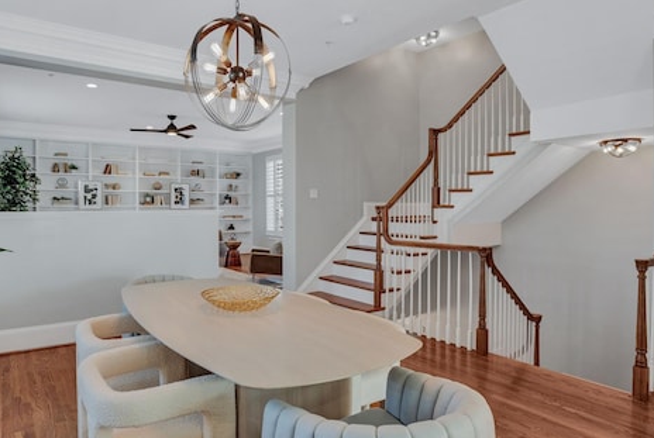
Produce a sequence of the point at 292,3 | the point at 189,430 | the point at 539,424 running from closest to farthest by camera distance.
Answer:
the point at 189,430, the point at 539,424, the point at 292,3

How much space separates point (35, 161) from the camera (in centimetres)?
779

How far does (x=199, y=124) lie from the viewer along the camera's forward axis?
8218 millimetres

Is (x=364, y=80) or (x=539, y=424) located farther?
(x=364, y=80)

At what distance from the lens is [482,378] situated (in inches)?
137

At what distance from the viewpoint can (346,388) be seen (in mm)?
1959

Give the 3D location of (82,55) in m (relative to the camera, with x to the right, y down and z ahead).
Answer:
(-2.16, -1.44, 3.77)

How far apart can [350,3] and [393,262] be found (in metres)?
2.89

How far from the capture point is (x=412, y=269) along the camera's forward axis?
5.32 m

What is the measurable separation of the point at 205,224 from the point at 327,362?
3.58 meters

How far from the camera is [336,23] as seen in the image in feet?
12.4

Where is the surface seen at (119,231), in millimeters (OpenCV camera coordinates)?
(-2037, 124, 4290)

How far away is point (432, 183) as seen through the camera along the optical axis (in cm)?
585

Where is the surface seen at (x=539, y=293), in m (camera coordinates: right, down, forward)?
(2.65, 0.93, 6.14)

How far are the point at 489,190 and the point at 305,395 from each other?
13.2 feet

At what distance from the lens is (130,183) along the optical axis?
8.97 m

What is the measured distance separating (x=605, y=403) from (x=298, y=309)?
2.12 m

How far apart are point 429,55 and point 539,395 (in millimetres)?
5055

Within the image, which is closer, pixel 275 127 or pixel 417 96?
pixel 417 96

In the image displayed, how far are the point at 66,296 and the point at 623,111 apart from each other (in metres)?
4.98

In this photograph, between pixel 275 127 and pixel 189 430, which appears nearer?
pixel 189 430

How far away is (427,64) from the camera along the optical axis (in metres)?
6.83

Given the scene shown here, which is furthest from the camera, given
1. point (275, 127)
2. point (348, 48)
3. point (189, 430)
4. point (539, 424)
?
point (275, 127)
